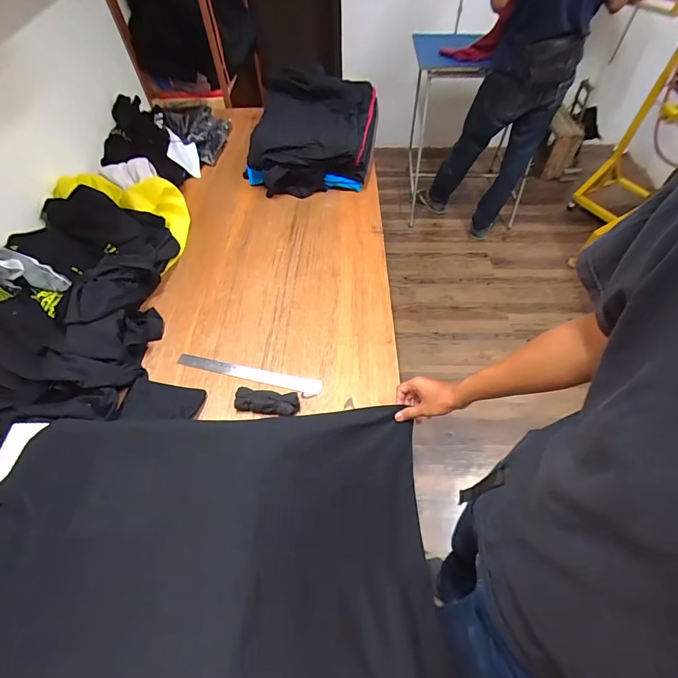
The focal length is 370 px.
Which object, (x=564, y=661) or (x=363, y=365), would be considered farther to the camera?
(x=363, y=365)

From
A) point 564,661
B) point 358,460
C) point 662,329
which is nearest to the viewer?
point 662,329

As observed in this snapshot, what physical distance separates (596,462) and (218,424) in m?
0.569

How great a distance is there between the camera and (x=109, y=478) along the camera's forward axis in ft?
1.972

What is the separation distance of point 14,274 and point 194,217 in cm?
46.9

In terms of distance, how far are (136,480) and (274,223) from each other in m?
0.776

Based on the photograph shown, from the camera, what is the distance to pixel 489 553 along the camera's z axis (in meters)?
0.493

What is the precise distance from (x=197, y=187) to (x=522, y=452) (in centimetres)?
118.0

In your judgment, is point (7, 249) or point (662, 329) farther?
point (7, 249)

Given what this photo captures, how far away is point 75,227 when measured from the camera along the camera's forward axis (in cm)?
90.6

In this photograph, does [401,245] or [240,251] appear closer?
[240,251]

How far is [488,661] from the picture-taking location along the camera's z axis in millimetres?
527

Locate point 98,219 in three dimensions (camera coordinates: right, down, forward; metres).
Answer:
(-0.595, -0.296, 0.921)

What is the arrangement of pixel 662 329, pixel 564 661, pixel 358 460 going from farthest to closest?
pixel 358 460 > pixel 564 661 > pixel 662 329

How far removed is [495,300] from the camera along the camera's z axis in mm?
1945

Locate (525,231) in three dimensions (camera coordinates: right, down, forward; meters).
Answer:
(1.150, -0.665, 2.299)

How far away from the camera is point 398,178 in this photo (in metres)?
2.535

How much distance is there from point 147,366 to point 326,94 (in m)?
1.106

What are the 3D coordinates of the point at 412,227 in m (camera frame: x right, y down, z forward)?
(0.448, -0.675, 2.264)

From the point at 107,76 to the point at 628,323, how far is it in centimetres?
159.8

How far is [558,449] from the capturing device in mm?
381

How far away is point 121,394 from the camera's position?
765 mm

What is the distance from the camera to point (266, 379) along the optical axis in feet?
2.638
